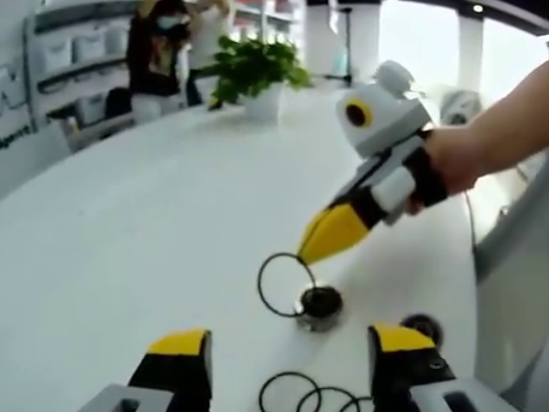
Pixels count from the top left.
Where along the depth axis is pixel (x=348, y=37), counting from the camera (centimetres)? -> 169.3 centimetres.
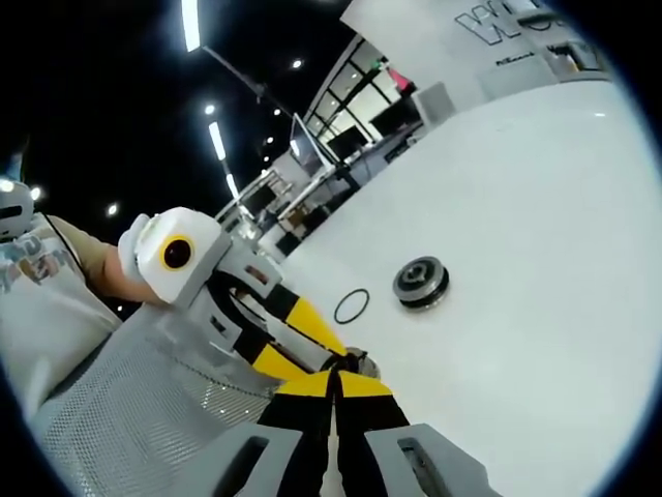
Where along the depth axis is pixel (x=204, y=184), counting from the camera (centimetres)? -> 351.9 centimetres.
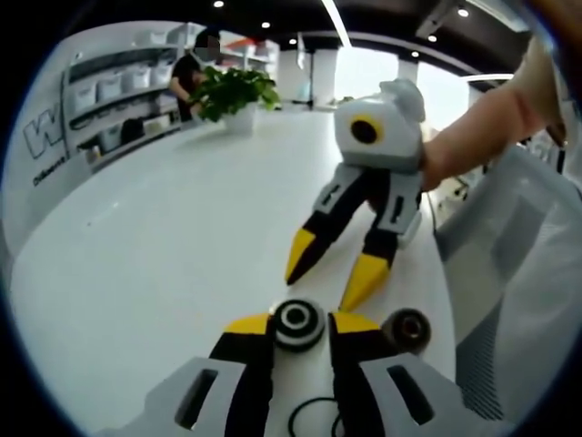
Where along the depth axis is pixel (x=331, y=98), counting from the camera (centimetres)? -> 409.9 centimetres.
